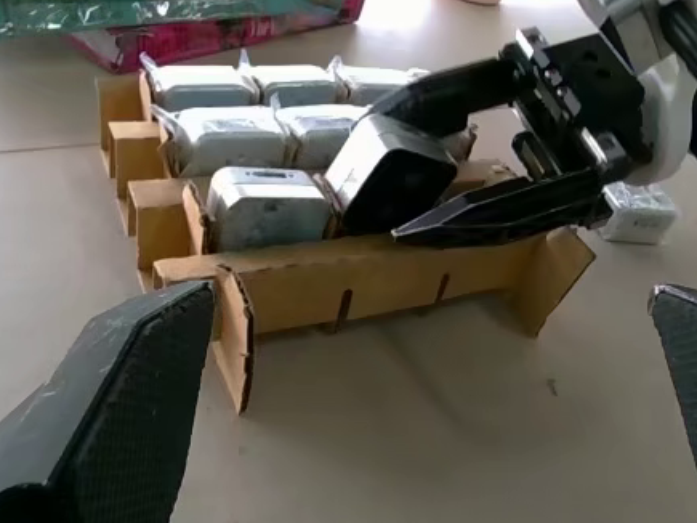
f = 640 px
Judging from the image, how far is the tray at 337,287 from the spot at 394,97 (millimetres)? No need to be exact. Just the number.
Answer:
79
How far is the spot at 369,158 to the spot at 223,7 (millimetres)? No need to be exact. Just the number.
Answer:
214
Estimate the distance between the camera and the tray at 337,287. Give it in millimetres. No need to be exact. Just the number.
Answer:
233
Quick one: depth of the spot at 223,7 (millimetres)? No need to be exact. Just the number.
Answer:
382
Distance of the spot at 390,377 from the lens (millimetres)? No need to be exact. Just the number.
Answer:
227
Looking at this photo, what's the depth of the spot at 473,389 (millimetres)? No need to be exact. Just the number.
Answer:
232
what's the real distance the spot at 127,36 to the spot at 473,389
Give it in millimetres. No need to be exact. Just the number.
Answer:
278
